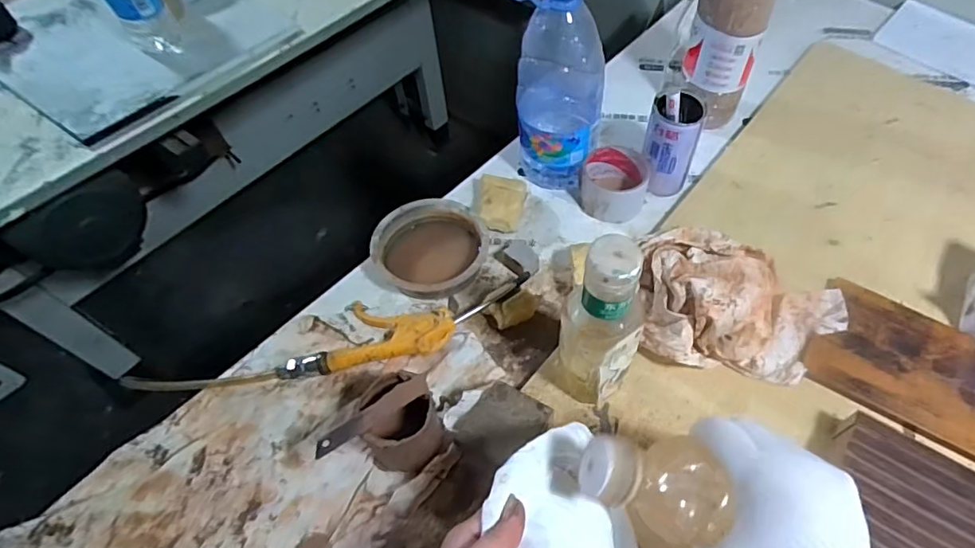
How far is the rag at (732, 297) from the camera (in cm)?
56.2
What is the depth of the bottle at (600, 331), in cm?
47.2
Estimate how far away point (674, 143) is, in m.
0.63
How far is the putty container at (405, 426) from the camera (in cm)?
48.8
